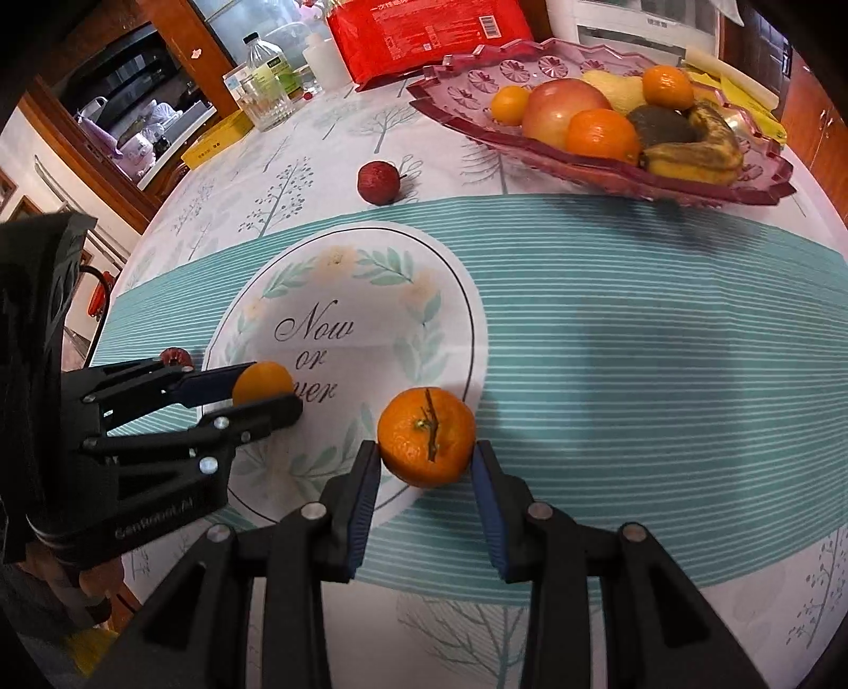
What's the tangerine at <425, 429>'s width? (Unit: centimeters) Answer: Around 3.6 centimeters.
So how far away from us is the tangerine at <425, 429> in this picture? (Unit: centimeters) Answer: Around 11.1 centimeters.
